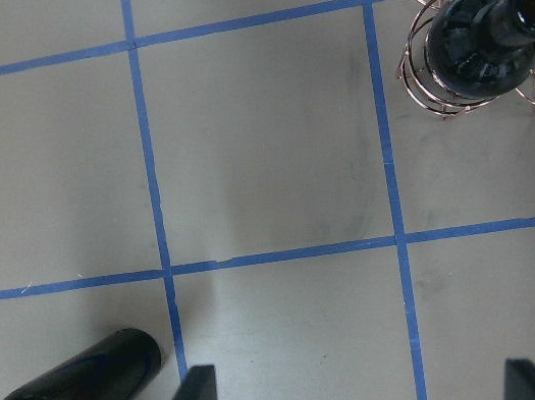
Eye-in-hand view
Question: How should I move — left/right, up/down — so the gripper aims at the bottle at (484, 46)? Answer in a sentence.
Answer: The offset is 8.0 cm to the right and 13.5 cm up.

